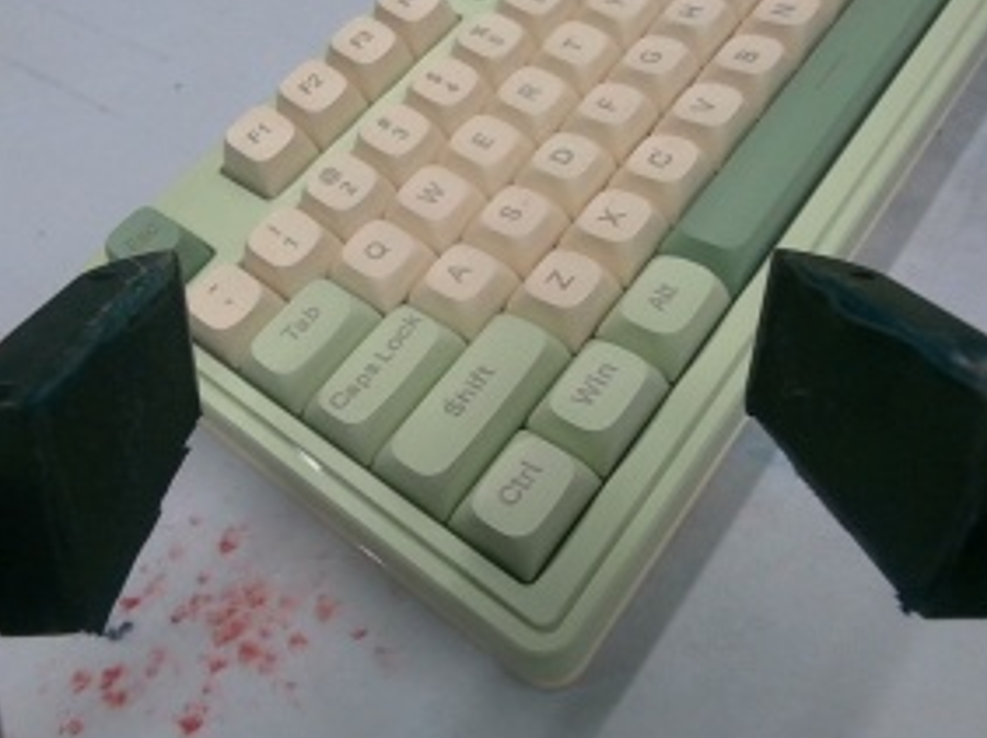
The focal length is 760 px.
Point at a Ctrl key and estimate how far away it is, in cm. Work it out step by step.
Location: (523, 505)
Edge pixels: (487, 556), (563, 451)
Size in pixels = √((563 − 487)² + (556 − 451)²) = 130 px
Actual size ≈ 2.2 cm
Distance = focal length × actual size / size in pixels = 760 × 2.2 / 130 = 12.9 cm
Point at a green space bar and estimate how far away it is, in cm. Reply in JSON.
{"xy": [736, 222], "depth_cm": 15.3}
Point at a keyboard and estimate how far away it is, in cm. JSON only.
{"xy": [617, 106], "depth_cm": 17.4}
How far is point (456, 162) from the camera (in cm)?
17.5
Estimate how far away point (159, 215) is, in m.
0.173
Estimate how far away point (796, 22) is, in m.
0.177
